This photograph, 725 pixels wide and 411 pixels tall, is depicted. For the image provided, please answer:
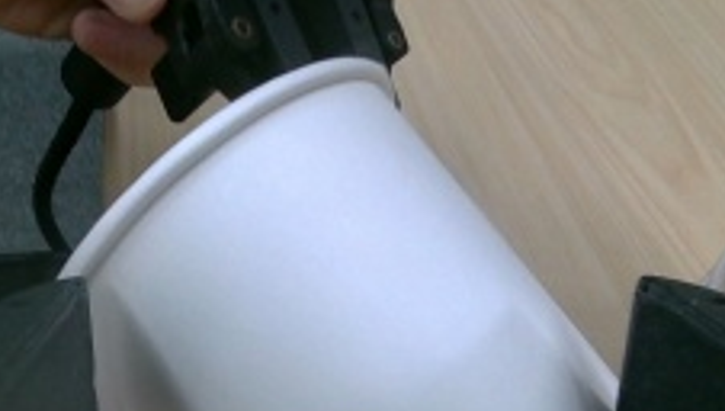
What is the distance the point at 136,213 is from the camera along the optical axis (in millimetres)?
94

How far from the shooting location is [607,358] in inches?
9.83

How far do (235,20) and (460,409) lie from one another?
0.09 meters

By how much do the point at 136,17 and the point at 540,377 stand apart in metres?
0.11

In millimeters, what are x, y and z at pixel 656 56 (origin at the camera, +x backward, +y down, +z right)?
(-379, -75, 148)

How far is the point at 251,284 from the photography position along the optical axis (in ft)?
0.30

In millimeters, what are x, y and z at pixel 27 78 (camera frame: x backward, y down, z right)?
(-1301, -243, -640)

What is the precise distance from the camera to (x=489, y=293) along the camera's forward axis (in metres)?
0.12

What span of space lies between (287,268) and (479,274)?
0.146ft

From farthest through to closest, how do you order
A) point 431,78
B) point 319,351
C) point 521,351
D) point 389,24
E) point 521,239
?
point 431,78, point 521,239, point 389,24, point 521,351, point 319,351

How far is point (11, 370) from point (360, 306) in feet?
0.15

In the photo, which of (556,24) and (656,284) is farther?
(556,24)

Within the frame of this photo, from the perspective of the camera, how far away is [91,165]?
1.16 m

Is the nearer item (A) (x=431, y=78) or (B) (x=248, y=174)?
(B) (x=248, y=174)

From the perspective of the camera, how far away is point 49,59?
4.416ft

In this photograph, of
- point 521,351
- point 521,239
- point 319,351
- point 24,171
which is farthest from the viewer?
point 24,171

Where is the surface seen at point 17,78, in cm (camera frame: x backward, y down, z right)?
(-129.9, -24.3, -65.9)

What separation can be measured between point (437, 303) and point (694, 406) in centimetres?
3.8

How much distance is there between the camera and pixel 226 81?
0.486 ft

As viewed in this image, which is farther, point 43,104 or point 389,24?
point 43,104

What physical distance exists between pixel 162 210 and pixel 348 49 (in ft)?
0.33

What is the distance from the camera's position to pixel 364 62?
5.31 inches

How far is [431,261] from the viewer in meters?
0.12
